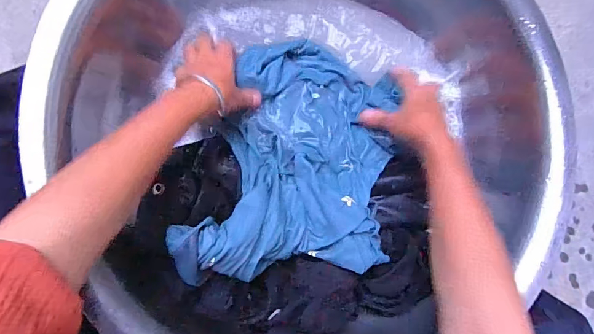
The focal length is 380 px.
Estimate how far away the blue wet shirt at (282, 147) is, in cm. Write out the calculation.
Edges: (254, 45), (254, 278)
Actual span ≈ 27.7 cm
Span in the image = 278 - 45 = 233 px
Distance = focal length · actual span / span in the image = 380 · 27.7 / 233 = 45.2 cm
